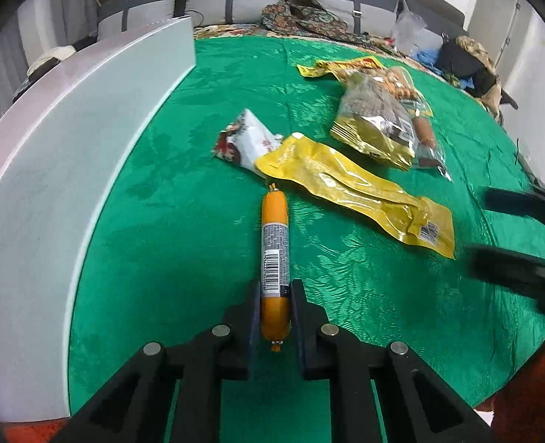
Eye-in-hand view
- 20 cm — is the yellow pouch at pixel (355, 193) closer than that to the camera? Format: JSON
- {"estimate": true}
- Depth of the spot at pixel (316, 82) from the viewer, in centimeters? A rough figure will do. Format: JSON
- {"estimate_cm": 29}
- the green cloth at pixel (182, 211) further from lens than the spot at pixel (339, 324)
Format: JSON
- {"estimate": true}
